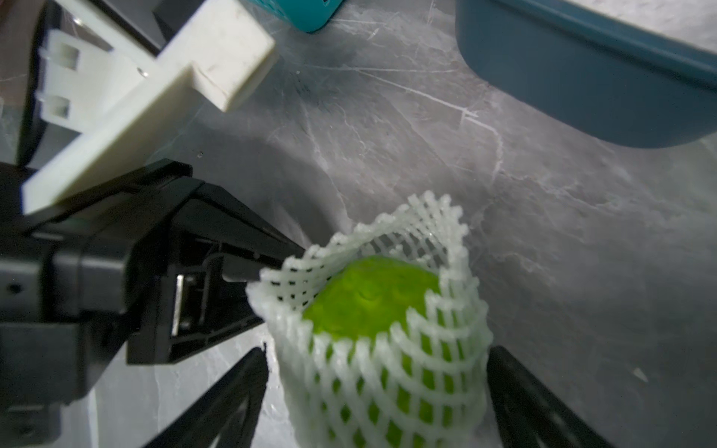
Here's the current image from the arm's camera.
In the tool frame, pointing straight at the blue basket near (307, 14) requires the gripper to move up.
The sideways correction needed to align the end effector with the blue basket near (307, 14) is 4.6 centimeters left.
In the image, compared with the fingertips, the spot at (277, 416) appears lower.
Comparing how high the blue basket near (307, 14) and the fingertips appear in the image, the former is higher.
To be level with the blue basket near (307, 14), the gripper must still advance 15.2 centimeters.
